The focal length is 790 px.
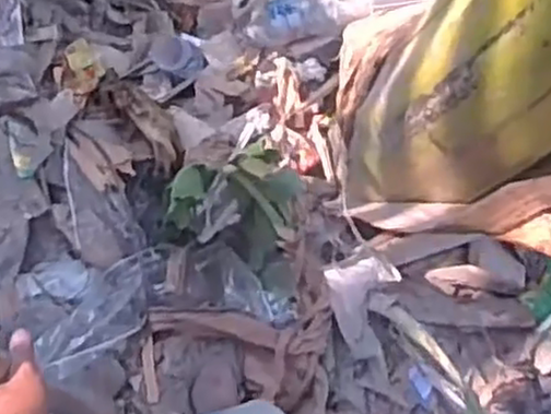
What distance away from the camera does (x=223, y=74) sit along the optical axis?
145.8cm

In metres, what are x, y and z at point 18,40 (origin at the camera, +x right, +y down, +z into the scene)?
(-0.454, -0.293, 1.365)

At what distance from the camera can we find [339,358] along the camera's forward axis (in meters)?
1.525

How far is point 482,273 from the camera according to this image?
57.90 inches

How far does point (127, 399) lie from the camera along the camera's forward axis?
1462mm

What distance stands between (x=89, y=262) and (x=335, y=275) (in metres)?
0.441

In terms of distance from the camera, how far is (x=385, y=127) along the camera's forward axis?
1.136m

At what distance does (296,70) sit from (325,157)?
174mm

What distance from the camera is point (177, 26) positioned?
4.887 ft

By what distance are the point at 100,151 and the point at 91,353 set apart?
350mm

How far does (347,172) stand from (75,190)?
0.481 meters

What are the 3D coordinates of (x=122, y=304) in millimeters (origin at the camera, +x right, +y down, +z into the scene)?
(-270, 168, 1429)

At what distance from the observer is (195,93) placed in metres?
1.449

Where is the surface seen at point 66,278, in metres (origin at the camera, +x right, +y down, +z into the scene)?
(-0.371, 0.123, 1.427)

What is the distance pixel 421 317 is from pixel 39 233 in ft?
2.311

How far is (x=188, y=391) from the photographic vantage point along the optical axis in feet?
4.811

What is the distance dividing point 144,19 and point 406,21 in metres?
0.588

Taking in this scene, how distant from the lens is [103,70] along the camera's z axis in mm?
1465
